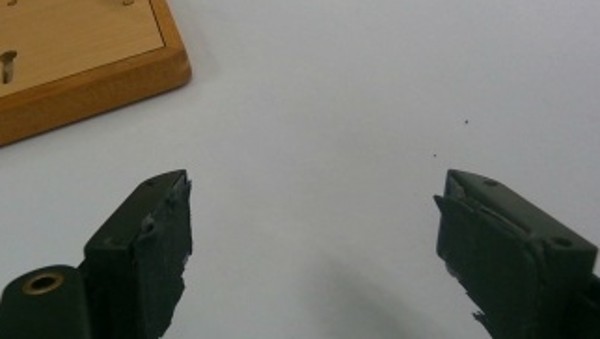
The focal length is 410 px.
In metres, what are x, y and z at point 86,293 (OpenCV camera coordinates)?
(-0.035, 0.021, 0.065)

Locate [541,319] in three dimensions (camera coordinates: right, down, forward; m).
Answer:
(0.040, 0.025, 0.068)

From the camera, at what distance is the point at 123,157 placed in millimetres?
182

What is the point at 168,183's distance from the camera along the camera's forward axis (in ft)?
0.292

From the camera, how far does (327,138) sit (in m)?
0.182

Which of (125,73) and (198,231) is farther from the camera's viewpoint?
(125,73)

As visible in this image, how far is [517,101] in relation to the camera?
0.619 feet

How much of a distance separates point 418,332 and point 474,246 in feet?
0.194

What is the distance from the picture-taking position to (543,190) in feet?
0.524

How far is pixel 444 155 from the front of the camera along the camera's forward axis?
0.173 m

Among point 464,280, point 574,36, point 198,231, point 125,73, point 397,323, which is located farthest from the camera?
point 574,36

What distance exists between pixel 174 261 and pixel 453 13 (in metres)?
0.217

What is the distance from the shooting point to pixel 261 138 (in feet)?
0.604

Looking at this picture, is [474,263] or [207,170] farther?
[207,170]

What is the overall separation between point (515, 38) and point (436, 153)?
9.4 centimetres

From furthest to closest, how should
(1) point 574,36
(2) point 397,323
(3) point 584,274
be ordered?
(1) point 574,36 > (2) point 397,323 > (3) point 584,274

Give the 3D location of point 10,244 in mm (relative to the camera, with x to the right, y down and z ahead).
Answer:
(-117, 31, 157)

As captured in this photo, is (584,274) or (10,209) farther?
(10,209)

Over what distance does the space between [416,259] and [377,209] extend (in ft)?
0.079

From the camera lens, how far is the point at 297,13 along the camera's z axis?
0.243 metres

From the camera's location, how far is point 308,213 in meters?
0.159

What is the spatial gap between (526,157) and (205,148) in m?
0.136

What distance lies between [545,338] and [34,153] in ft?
0.684
